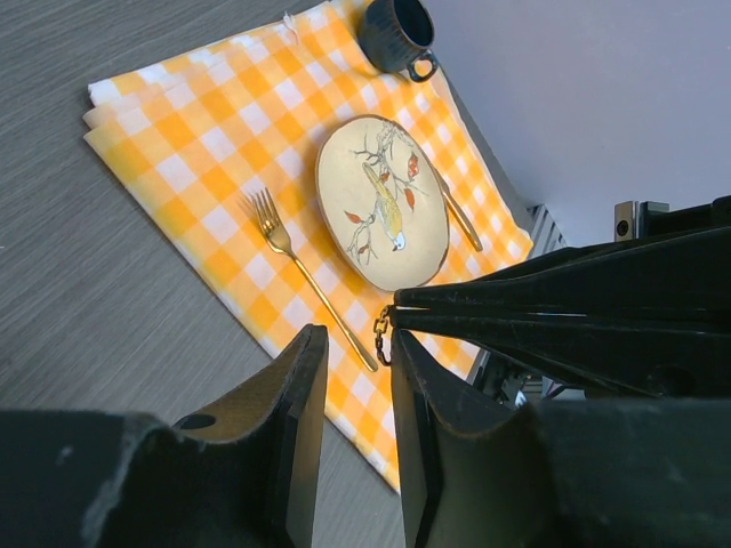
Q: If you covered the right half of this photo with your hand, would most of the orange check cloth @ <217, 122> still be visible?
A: yes
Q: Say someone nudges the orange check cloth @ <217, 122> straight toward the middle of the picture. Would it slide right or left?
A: right
